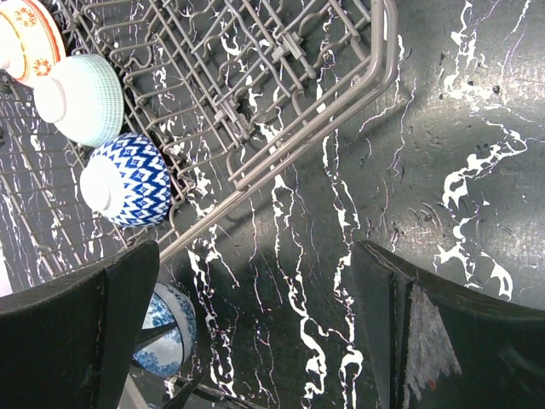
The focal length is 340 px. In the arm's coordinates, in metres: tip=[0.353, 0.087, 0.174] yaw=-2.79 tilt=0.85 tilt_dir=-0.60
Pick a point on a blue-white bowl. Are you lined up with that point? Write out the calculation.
Blue-white bowl: pixel (125, 179)
Where the gripper would land if lowered straight down: (362, 193)
Gap right in the picture ≈ -0.238 m
Gap up in the picture ≈ -0.001 m
Picture right, in the arm's axes = (cos(yaw), sin(yaw)) = (cos(-2.79), sin(-2.79)) = (-0.939, -0.344)
Picture up, in the arm's axes = (-sin(yaw), cos(yaw)) = (0.344, -0.939)
Move = gap right × picture right + gap up × picture up = -0.238 × (-0.939, -0.344) + (-0.001) × (0.344, -0.939) = (0.223, 0.083) m
New position = tip + move = (0.353, 0.087) + (0.223, 0.083) = (0.576, 0.170) m
Length of the move = √(0.223² + 0.083²) = 0.238 m
Lined up (within 0.02 m)? 0.238 ≥ 0.02, so no
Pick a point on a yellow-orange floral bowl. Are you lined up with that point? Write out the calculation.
Yellow-orange floral bowl: pixel (31, 47)
Where the gripper would land if lowered straight down: (362, 193)
Gap right in the picture ≈ -0.396 m
Gap up in the picture ≈ 0.148 m
Picture right, in the arm's axes = (cos(yaw), sin(yaw)) = (cos(-2.79), sin(-2.79)) = (-0.939, -0.344)
Picture up, in the arm's axes = (-sin(yaw), cos(yaw)) = (0.344, -0.939)
Move = gap right × picture right + gap up × picture up = -0.396 × (-0.939, -0.344) + 0.148 × (0.344, -0.939) = (0.423, -0.003) m
New position = tip + move = (0.353, 0.087) + (0.423, -0.003) = (0.776, 0.084) m
Length of the move = √(0.423² + (-0.003)²) = 0.423 m
Lined up (within 0.02 m)? 0.423 ≥ 0.02, so no
